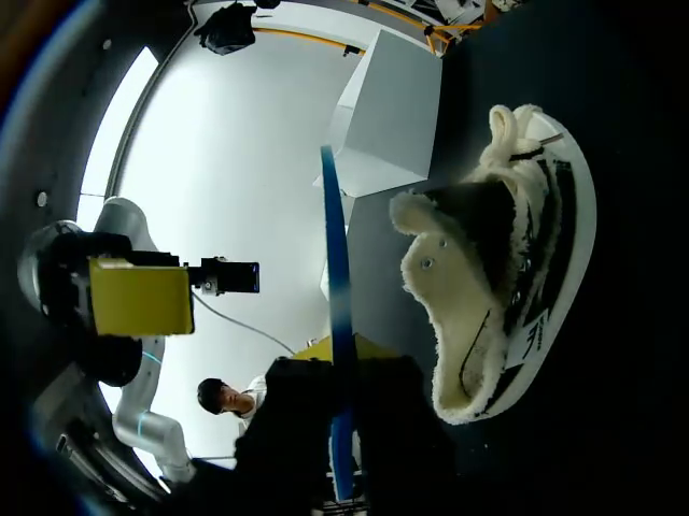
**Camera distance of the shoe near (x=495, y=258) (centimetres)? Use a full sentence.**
Along the camera's viewing axis, the shoe near (x=495, y=258) is 8.0 centimetres out.

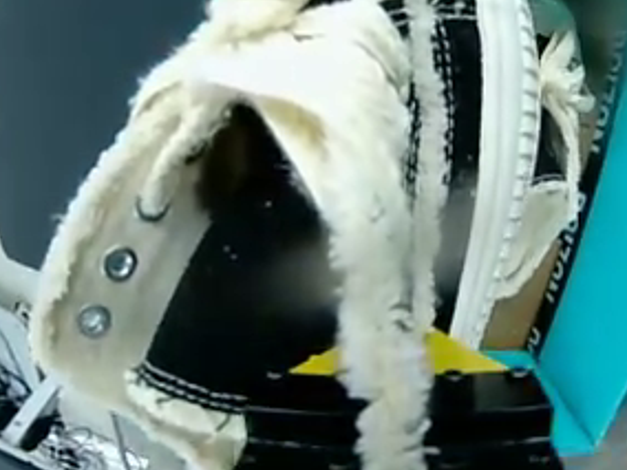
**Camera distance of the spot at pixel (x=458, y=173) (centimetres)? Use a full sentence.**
Along the camera's viewing axis, the spot at pixel (x=458, y=173) is 11.3 centimetres out.

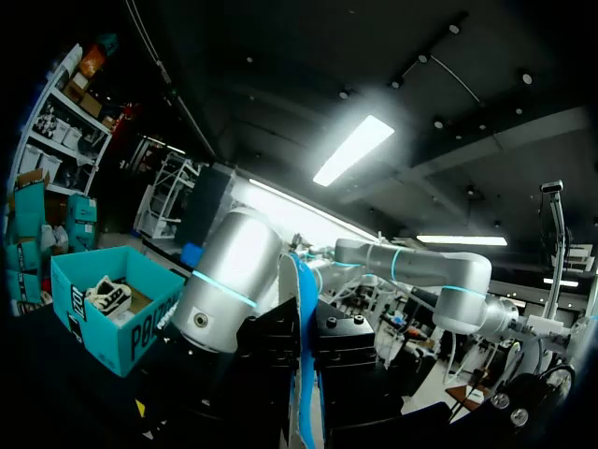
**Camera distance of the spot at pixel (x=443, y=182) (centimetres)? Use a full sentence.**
Along the camera's viewing axis, the spot at pixel (x=443, y=182) is 249.9 centimetres out.

